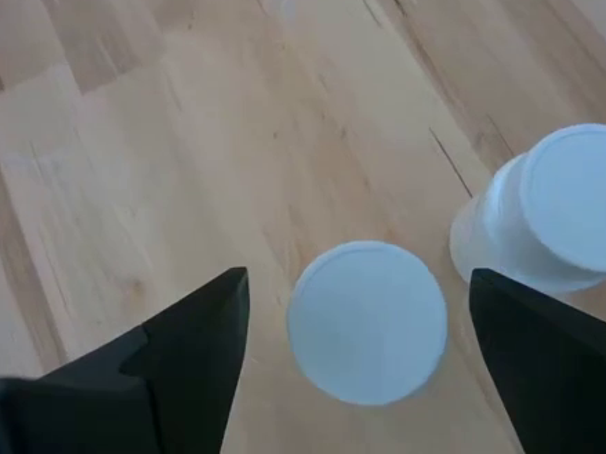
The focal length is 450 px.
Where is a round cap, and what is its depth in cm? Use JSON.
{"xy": [367, 308], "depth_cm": 10.2}
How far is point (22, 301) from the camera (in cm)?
18.2
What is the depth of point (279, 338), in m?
0.171
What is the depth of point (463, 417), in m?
0.160
